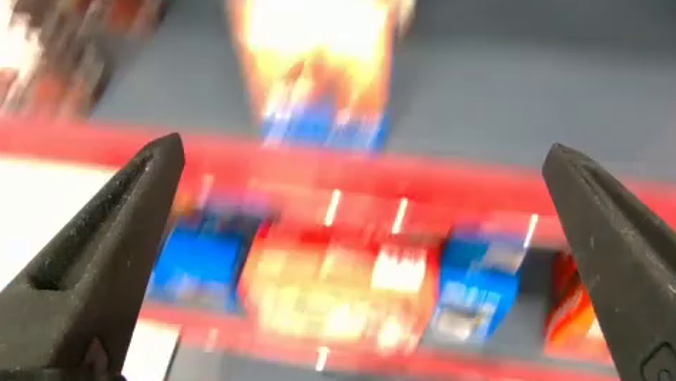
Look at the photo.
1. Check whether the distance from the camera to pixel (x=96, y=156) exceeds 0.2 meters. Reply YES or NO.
YES.
